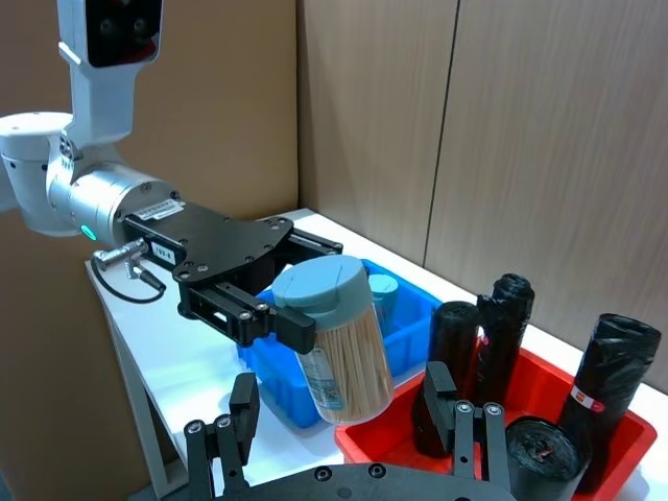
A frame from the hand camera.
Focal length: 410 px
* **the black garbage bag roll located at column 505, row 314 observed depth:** 15.9 in
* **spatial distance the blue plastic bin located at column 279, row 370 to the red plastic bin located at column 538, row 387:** 10.9 in
